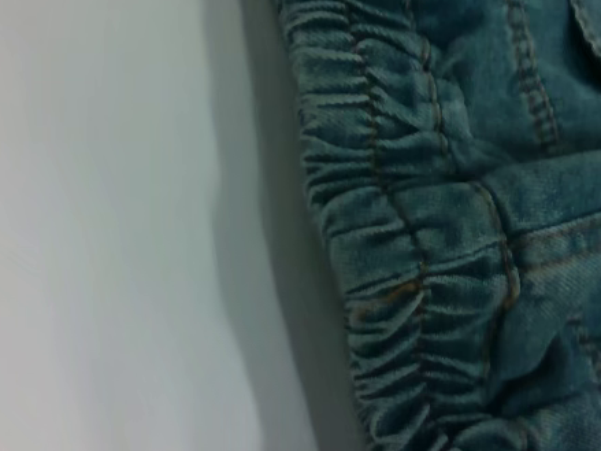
Q1. Please determine how far apart the point at (452, 0) and the shorts at (518, 151) are.
A1. approximately 1.9 inches

Q2. Less than 18 inches from the camera: is that where the shorts at (518, 151) is?
A2. yes

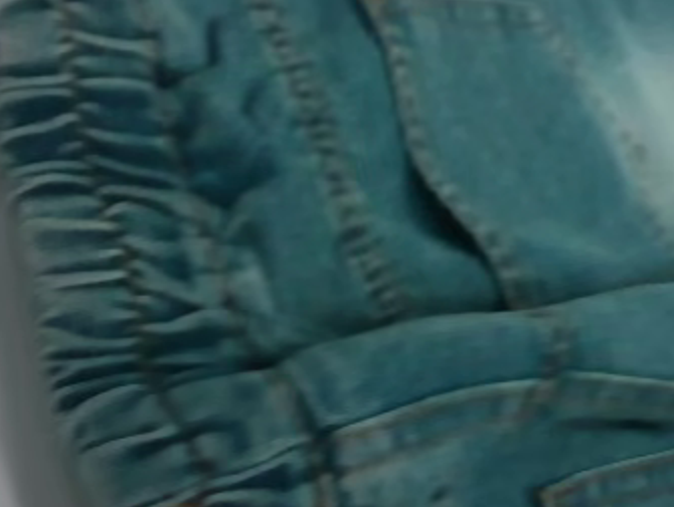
Q3. Please determine how far apart the point at (310, 336) and the waistband at (135, 377) are.
A3. approximately 1.9 inches

Q4. Less than 6.5 inches from the camera: is that where the point at (550, 477) is?
A4. no

